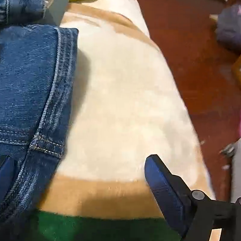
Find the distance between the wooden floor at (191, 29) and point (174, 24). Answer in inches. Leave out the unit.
5.4
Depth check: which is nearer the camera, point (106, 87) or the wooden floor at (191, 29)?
point (106, 87)
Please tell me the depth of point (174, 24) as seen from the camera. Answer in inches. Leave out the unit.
46.6
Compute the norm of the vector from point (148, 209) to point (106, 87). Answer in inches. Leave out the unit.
4.4
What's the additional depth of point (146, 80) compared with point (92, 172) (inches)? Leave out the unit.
2.6
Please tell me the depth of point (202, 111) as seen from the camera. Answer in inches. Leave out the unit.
35.5
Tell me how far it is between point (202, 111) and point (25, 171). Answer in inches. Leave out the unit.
36.8
